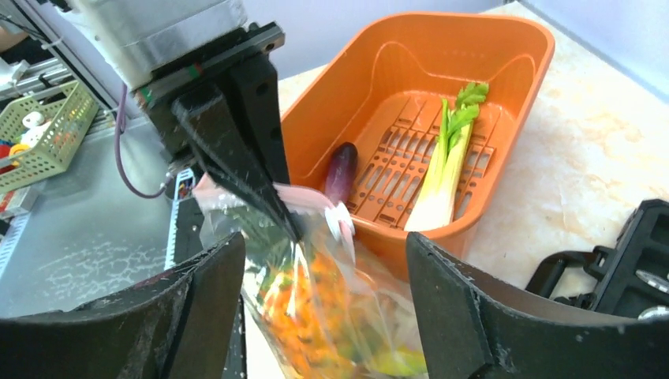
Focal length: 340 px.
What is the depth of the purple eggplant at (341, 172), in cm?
54.4
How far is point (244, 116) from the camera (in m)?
0.179
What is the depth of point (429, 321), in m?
0.116
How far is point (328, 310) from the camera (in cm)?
22.7
